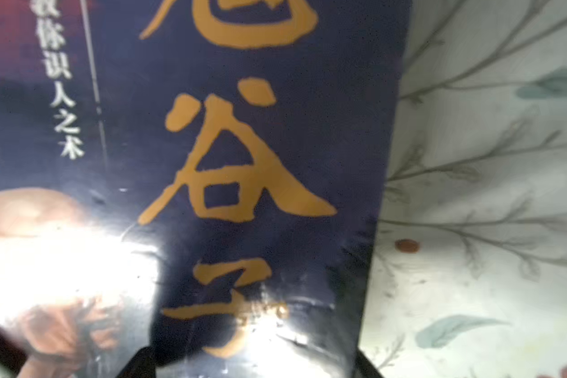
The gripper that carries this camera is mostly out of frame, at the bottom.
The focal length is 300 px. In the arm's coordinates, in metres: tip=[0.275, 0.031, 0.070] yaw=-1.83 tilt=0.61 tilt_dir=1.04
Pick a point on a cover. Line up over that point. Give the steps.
Cover: pixel (206, 163)
Going straight down, the gripper lands at: (253, 366)
Gap right in the image ≈ -0.006 m
Gap up in the image ≈ 0.062 m
Image right, in the arm's axes = (cos(yaw), sin(yaw)) = (cos(-1.83), sin(-1.83)) = (-0.256, -0.967)
Image up, in the arm's axes = (-sin(yaw), cos(yaw)) = (0.967, -0.256)
Move = gap right × image right + gap up × image up = -0.006 × (-0.256, -0.967) + 0.062 × (0.967, -0.256) = (0.061, -0.010) m
New position = tip + move = (0.275, 0.031) + (0.061, -0.010) = (0.336, 0.021) m
Length of the move = √(0.061² + (-0.010)²) = 0.062 m
Already lined up (within 0.02 m)? 0.062 ≥ 0.02, so no
